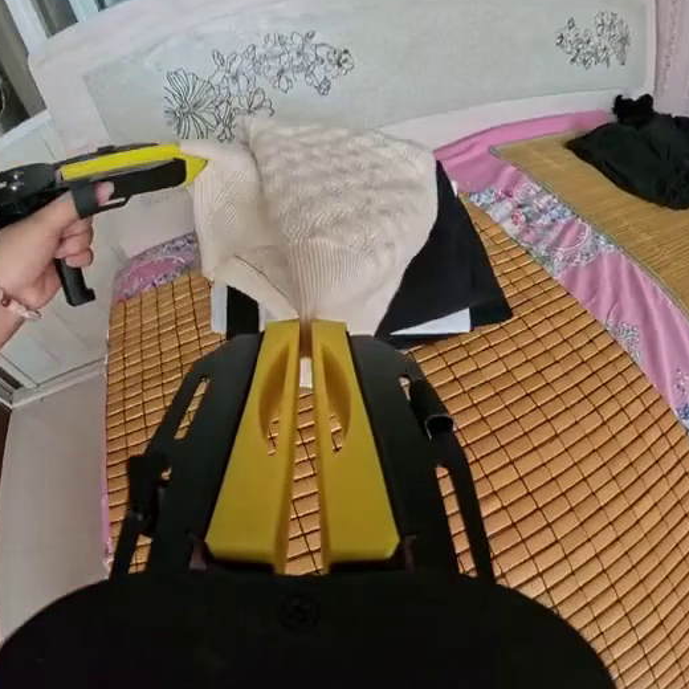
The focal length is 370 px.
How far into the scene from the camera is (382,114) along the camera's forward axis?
2.421ft

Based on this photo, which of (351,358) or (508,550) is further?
(508,550)

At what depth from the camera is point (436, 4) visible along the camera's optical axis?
1.931 feet

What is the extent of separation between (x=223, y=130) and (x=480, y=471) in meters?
0.754

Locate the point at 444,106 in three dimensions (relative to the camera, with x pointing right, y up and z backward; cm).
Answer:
(25.3, 55.9, -76.7)

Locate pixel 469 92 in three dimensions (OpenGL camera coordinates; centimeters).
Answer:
(32.1, 60.3, -75.8)

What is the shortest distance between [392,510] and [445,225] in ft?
1.353

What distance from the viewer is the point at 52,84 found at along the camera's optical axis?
0.464 meters

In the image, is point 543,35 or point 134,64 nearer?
point 134,64

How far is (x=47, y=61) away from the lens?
42.9 centimetres

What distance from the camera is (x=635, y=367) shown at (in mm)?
480

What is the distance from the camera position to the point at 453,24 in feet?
2.061

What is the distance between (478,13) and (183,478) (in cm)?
101.8

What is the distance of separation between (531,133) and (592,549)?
0.980 meters

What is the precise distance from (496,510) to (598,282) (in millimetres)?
441

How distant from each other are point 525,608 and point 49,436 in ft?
5.301

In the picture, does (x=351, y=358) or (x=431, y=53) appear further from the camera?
(x=431, y=53)

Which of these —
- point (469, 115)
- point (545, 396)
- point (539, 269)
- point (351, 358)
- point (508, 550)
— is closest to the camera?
point (351, 358)

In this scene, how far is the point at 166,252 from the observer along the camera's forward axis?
0.757 metres

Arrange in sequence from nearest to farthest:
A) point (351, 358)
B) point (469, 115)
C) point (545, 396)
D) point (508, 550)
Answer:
point (351, 358) < point (508, 550) < point (545, 396) < point (469, 115)

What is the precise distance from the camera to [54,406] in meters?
1.199

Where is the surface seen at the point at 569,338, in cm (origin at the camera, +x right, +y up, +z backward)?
(35.0, 0.6, -52.6)

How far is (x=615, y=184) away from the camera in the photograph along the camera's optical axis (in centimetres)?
72.8
